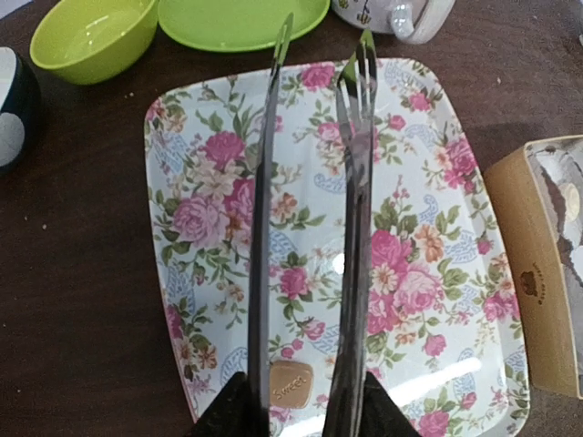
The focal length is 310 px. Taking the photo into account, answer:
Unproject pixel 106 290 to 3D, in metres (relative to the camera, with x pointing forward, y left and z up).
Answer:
(0.169, 0.125, -0.041)

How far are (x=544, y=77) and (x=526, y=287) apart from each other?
26.0 centimetres

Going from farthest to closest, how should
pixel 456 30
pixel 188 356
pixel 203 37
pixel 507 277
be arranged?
pixel 456 30 > pixel 203 37 > pixel 507 277 > pixel 188 356

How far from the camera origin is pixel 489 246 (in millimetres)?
183

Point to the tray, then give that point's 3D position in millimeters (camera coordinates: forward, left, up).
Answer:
[428,273], at (182, -82, -30)

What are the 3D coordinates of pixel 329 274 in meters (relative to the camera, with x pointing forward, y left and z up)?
(0.177, -0.017, -0.028)

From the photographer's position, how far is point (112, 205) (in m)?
0.181

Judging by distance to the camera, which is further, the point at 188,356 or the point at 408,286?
the point at 408,286

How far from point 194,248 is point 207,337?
0.174 ft

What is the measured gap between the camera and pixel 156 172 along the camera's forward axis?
6.78 inches

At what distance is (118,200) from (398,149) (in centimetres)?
19.4

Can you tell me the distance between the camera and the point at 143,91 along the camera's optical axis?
0.660 ft

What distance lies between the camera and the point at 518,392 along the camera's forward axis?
161 mm

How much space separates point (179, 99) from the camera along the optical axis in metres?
0.184

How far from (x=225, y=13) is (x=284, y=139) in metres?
0.144

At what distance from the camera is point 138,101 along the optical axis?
19.9 centimetres

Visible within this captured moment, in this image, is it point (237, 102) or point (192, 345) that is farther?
point (237, 102)

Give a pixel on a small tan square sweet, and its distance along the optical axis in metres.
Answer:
(291,384), 0.153 metres

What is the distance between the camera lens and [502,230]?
0.197 m
